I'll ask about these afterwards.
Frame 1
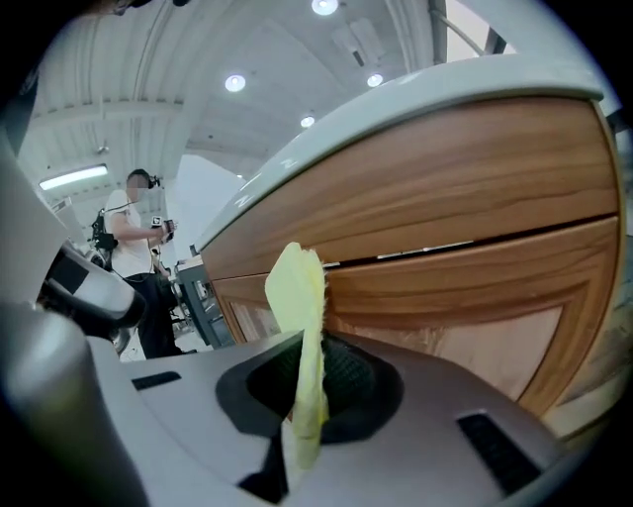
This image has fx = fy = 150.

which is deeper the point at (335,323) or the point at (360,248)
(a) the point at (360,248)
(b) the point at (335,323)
b
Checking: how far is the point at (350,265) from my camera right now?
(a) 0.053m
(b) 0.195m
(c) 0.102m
c
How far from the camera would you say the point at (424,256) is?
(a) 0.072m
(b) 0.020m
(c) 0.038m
a
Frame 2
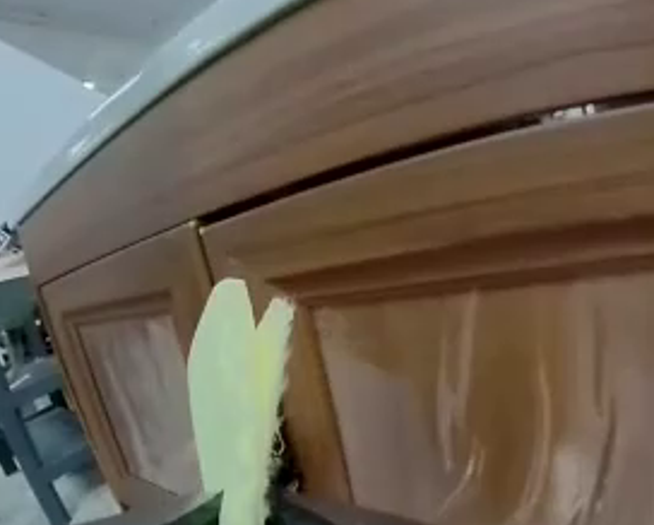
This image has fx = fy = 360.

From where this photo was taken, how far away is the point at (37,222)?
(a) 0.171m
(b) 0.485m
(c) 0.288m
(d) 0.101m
c
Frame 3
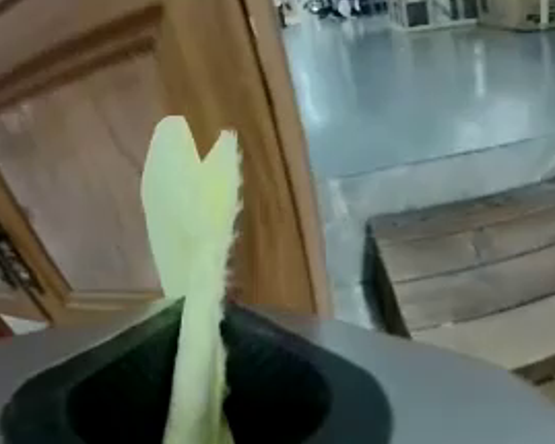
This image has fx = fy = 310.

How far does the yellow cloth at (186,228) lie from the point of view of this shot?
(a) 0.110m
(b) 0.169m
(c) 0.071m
a
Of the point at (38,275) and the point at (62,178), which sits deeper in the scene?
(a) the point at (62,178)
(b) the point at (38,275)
b
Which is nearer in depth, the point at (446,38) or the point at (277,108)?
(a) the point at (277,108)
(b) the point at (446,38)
a
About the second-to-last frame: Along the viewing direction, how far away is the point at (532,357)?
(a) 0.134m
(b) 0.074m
a
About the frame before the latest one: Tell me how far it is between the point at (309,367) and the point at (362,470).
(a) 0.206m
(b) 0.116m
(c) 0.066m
c
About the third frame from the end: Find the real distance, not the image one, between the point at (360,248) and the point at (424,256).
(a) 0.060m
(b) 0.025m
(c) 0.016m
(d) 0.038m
d
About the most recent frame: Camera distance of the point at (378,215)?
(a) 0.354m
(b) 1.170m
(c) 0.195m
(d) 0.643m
d
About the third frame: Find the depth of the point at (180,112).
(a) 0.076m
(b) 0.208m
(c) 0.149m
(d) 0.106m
c
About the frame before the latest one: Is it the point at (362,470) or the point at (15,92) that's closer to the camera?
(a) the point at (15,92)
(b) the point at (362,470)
b
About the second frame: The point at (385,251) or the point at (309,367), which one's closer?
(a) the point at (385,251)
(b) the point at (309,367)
a
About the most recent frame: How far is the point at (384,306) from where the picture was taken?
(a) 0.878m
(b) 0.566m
b
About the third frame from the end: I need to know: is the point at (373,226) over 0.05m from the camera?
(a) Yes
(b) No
a
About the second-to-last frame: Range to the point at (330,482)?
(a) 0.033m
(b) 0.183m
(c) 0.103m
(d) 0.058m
b
